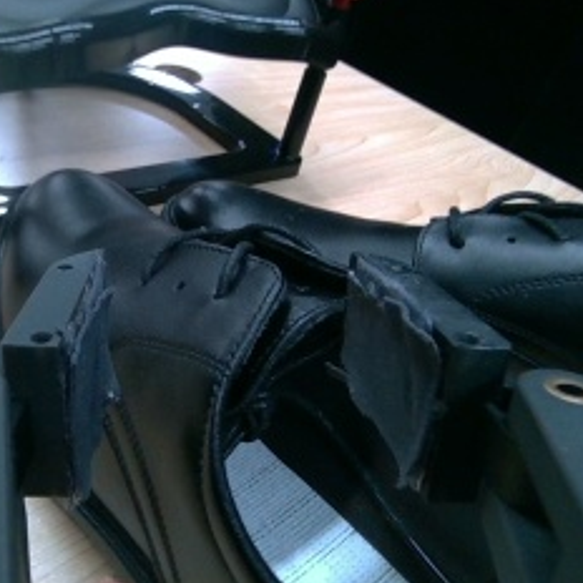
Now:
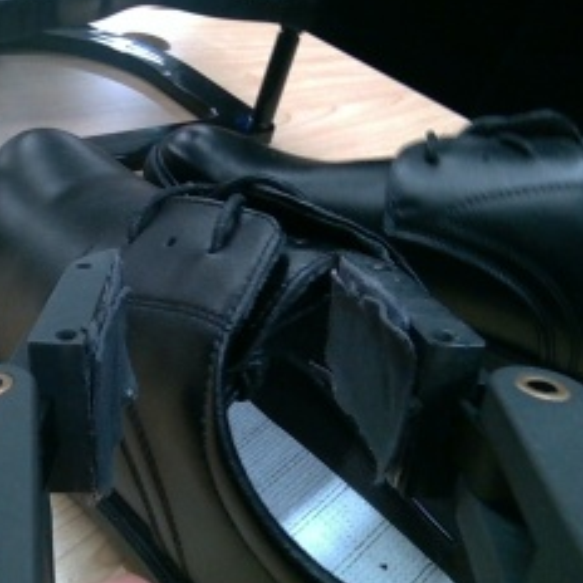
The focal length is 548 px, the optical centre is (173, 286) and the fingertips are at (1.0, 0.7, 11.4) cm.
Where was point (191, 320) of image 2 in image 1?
[194, 364]
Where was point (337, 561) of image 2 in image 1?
out of view
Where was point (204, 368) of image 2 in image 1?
[204, 411]
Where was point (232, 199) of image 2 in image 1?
[239, 247]
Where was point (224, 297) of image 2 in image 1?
[226, 343]
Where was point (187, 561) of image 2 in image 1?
out of view
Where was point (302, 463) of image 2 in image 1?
[309, 506]
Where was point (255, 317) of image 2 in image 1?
[254, 363]
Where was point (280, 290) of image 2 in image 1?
[279, 336]
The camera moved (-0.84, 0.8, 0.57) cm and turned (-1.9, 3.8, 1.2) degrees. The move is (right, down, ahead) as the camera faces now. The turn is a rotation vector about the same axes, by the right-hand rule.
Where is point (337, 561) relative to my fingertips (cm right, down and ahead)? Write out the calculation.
In image 1: out of view, so can't triangulate
Depth by eye ~ 17.1 cm
Right of the camera = (x - centre x) * depth / focal length = (337 - 173) * 17.1 / 548 = 5.1 cm
Down from the camera = (y - centre y) * depth / focal length = (561 - 286) * 17.1 / 548 = 8.6 cm
From the fingertips = (right, down, depth) - fingertips = (5.1, 8.6, 17.1) - (1.0, 0.7, 11.4) = (4.1, 7.9, 5.7) cm
Is that point where the fingertips would close? no
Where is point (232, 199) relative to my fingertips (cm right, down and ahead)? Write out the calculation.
In image 1: (239, 247)
Lens distortion: small
Corrected for the turn = (239, 247) rotated by (1.9, -3.8, -1.2) degrees = (201, 228)
Shift in x = 201 - 232 = -31 px
Pixels from centre = 201 - 173 = 28 px
Depth = (focal length * move right - pixels from centre * move ahead) / shift = (548 * (-0.84) - 28 * 0.57) / (-31) = (-460.32 - 15.96) / (-31) = -476.28 / (-31) = 15.4 cm
Right of the camera = (x - centre x) * depth / focal length = (232 - 173) * 15.4 / 548 = 1.7 cm
Down from the camera = (y - centre y) * depth / focal length = (199 - 286) * 15.4 / 548 = -2.4 cm
From the fingertips = (right, down, depth) - fingertips = (1.7, -2.4, 15.4) - (1.0, 0.7, 11.4) = (0.7, -3.1, 4.0) cm
Is that point where the fingertips would close? no
